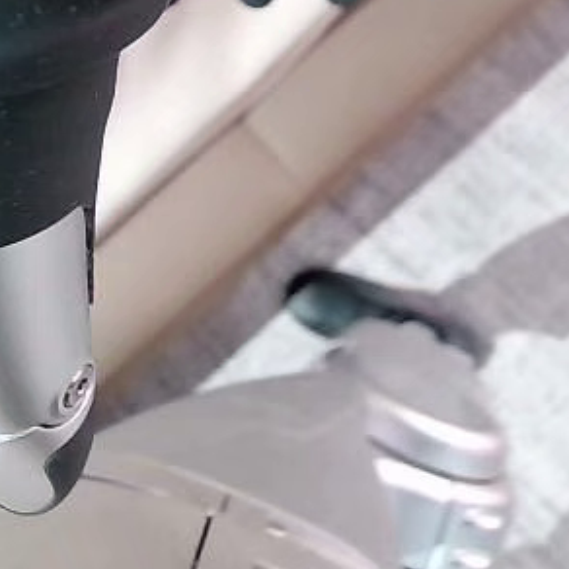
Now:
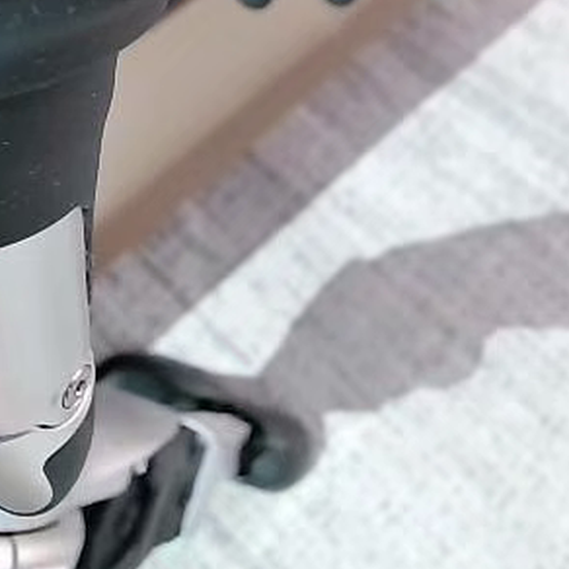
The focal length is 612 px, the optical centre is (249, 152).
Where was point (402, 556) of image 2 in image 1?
[565, 438]
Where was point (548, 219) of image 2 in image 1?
out of view
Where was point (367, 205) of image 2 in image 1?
[528, 141]
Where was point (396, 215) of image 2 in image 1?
[558, 150]
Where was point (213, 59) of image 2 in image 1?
[415, 31]
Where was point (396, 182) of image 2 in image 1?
[557, 118]
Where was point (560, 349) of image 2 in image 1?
out of view
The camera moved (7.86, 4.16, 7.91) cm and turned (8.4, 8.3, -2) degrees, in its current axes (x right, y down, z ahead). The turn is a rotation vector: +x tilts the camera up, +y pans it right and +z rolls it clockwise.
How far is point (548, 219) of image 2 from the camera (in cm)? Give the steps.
Match in image 1: out of view, so can't triangulate
Estimated depth: about 55.1 cm
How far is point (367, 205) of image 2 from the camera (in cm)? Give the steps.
Match in image 1: (528, 141)
Lens distortion: small
With the camera's turn undone = (528, 141) rotated by (-8.4, -8.3, 2) degrees = (427, 237)
Parallax in x = 427 - 367 = 60 px
Pixels from centre = 427 - 249 = 178 px
Depth = (focal length * move right - pixels from centre * move ahead) / parallax = (612 * 7.86 - 178 * 7.91) / 60 = (4810.32 - 1407.98) / 60 = 3402.34 / 60 = 56.7 cm
